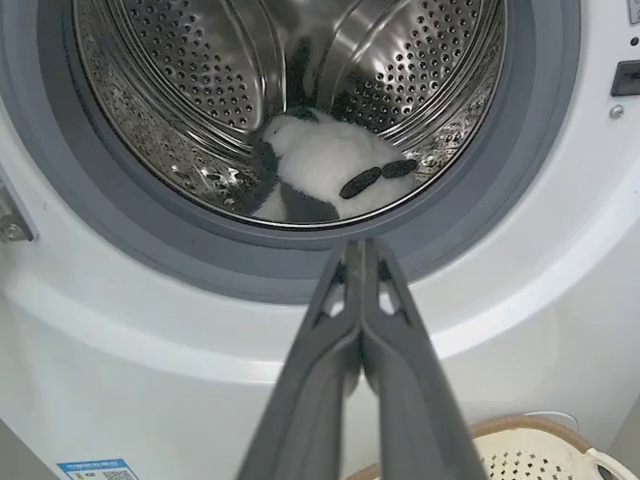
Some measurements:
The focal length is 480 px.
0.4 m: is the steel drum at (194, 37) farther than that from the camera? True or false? true
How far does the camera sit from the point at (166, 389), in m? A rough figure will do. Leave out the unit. 0.42
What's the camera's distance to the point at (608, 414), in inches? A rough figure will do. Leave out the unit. 18
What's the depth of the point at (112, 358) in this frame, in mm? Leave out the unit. 397
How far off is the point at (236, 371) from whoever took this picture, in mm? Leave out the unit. 421
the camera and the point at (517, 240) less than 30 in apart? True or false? true
